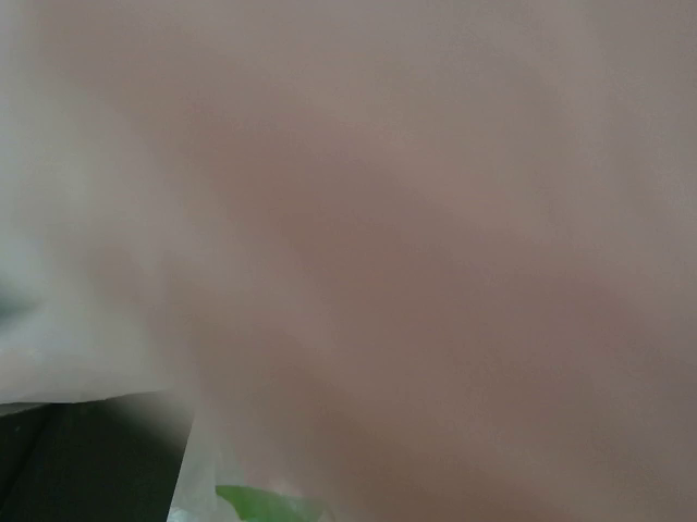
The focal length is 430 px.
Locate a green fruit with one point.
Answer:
(263, 506)

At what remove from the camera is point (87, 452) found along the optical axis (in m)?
0.079

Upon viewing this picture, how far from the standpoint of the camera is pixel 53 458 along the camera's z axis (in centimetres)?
7.0

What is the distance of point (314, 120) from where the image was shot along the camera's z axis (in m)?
0.196

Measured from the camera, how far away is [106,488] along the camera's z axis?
0.086m

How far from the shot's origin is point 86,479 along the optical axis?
0.260 feet

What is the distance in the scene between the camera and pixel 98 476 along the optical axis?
8.3cm

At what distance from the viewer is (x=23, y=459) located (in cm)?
6.3
